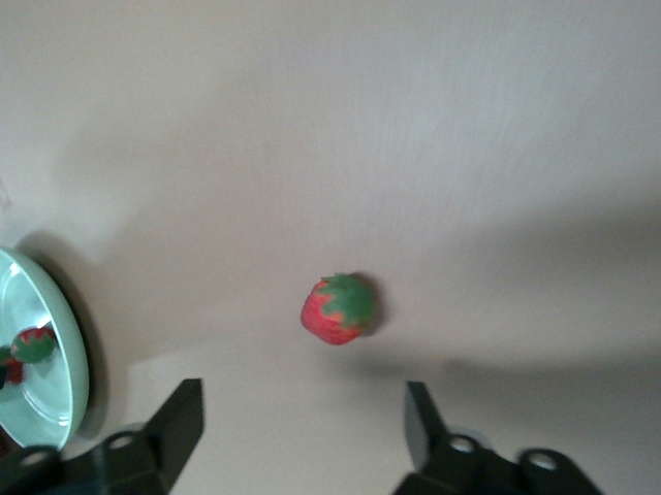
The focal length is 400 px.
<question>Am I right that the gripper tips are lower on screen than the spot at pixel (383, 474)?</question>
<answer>No</answer>
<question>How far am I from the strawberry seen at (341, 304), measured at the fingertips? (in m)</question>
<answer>0.043 meters</answer>
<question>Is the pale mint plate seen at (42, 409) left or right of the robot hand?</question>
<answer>Left</answer>
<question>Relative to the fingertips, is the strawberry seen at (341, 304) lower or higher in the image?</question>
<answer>Higher</answer>
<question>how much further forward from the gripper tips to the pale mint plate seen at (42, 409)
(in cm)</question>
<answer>20.6 centimeters</answer>
